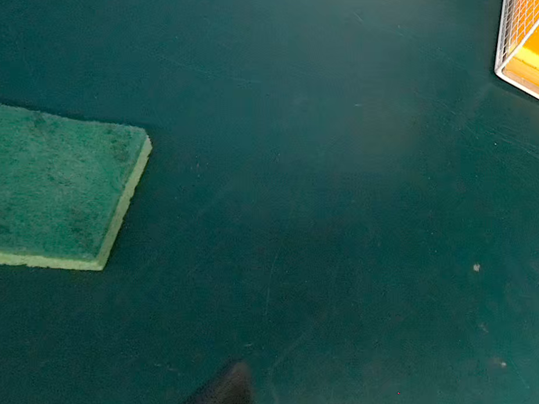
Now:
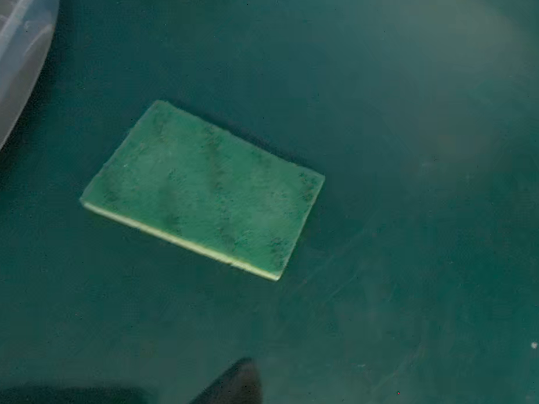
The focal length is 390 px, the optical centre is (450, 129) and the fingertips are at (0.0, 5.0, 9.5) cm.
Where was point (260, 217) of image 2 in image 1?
[49, 193]
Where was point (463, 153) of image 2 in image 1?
[347, 81]
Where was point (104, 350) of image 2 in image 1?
out of view
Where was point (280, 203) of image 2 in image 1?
[80, 170]
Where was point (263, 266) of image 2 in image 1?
[66, 252]
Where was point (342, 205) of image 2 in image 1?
[189, 164]
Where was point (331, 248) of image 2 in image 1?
[182, 216]
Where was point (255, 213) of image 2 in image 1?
[39, 190]
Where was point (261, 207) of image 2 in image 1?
[48, 181]
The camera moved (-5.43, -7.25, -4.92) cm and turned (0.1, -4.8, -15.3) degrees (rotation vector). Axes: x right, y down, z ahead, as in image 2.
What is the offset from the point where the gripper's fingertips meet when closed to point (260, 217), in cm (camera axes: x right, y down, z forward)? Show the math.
In image 1: (49, 193)
Lens distortion: small
Without the rotation = (49, 193) rotated by (-0.1, 4.8, 15.3) degrees = (108, 93)
Shift in x = 108 - 260 = -152 px
Pixels from centre = 108 - 450 = -342 px
Depth = (focal length * move right - pixels from centre * move ahead) / shift = (390 * (-5.43) - (-342) * (-4.92)) / (-152) = (-2117.7 - 1682.64) / (-152) = -3800.34 / (-152) = 25.0 cm
Right of the camera ~ -12.1 cm
Down from the camera ~ 5.3 cm
Offset = (right, down, depth) - fingertips = (-12.1, 5.3, 25.0) - (0.0, 5.0, 9.5) = (-12.1, 0.3, 15.5) cm
Between the fingers? no
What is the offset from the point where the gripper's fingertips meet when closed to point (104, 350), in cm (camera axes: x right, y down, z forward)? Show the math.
In image 1: out of view, so can't triangulate
Depth by eye ~ 21.0 cm
Right of the camera ~ -18.7 cm
Down from the camera ~ 11.1 cm
Offset = (right, down, depth) - fingertips = (-18.7, 11.1, 21.0) - (0.0, 5.0, 9.5) = (-18.7, 6.1, 11.5) cm
Between the fingers? no
